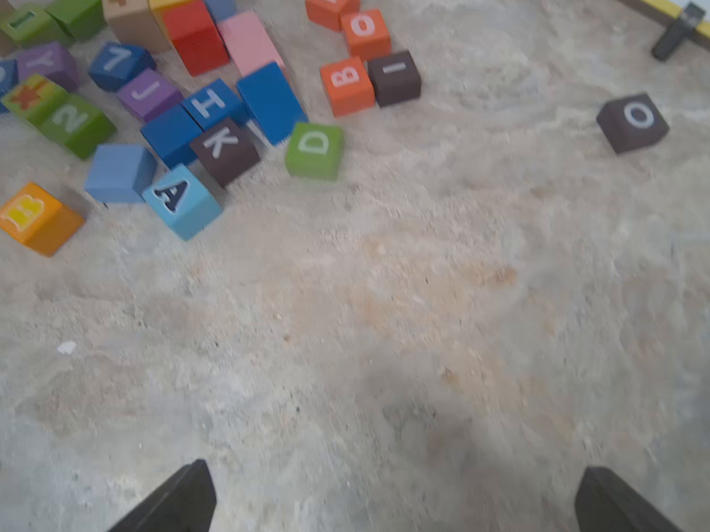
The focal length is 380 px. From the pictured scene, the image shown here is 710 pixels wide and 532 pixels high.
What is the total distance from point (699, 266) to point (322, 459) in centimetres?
23.5

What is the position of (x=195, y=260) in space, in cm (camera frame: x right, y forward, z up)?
(-9.4, 24.2, 0.3)

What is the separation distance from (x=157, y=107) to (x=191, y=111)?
0.025m

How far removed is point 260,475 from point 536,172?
0.228 m

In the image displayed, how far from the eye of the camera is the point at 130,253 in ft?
0.814

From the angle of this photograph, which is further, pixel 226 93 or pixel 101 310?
pixel 226 93

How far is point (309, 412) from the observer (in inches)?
7.87

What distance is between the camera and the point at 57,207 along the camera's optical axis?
0.795ft

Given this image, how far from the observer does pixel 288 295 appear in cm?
22.7

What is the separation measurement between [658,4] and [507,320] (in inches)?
9.83

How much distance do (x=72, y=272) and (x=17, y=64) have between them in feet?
0.525

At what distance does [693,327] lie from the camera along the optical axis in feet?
0.631

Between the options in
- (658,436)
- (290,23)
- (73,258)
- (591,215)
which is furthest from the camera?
(290,23)

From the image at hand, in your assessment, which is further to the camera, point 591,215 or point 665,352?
point 591,215

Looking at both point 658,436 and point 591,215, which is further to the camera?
point 591,215

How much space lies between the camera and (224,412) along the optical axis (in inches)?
8.07

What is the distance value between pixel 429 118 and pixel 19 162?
0.916 ft

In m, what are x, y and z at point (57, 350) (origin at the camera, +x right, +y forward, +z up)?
(-0.162, 0.229, -0.043)

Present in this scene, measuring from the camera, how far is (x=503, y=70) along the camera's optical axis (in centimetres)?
27.4

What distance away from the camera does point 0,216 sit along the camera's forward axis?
24.4 centimetres

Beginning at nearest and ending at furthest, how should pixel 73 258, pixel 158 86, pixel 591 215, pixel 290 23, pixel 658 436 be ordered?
pixel 658 436
pixel 591 215
pixel 73 258
pixel 158 86
pixel 290 23

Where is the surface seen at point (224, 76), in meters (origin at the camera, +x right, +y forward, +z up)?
(-0.095, 0.294, 0.131)

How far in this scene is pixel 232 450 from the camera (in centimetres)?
19.7
